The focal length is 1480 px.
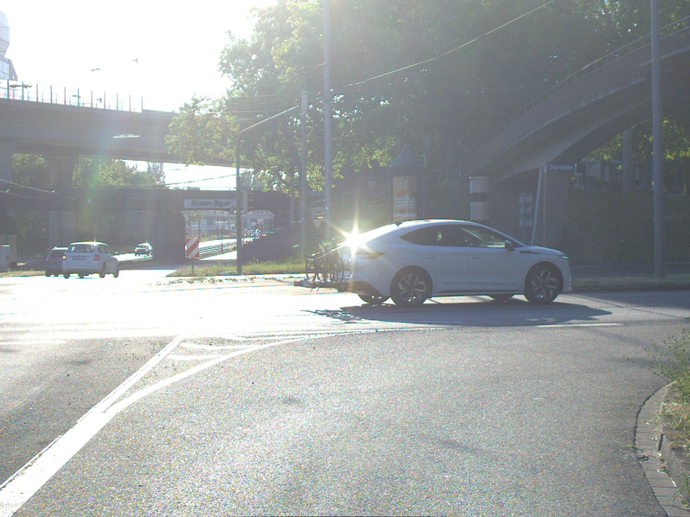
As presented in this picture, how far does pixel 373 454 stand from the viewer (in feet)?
32.8

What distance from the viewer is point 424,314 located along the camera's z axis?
25165 millimetres

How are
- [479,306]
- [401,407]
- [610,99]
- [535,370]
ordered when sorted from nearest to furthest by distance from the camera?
[401,407], [535,370], [479,306], [610,99]

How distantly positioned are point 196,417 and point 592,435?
3.12 metres

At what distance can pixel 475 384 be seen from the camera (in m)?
14.5

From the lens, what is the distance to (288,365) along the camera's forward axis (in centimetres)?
1628

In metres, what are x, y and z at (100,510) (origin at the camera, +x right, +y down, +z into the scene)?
(-1.31, 1.34, 7.93)

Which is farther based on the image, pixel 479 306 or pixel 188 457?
pixel 479 306

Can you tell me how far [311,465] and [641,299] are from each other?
68.4 ft

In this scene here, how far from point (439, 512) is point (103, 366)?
863 centimetres

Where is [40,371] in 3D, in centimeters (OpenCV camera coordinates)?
(-334, 123, 1617)

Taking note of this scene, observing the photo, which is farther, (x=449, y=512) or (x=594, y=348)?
(x=594, y=348)

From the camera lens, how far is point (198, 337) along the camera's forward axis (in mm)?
20109

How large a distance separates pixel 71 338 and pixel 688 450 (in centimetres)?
1206

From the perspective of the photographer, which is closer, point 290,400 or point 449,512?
point 449,512

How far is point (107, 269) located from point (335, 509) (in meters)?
51.8

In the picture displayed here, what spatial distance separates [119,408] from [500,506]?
4929mm

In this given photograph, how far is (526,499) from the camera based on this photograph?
8.44 meters

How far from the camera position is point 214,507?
8098mm

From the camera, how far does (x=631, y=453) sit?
401 inches

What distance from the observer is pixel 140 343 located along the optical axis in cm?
1931

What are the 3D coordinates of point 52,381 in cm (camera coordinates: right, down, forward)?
(-295, 123, 1489)

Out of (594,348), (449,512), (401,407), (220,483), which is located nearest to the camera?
(449,512)
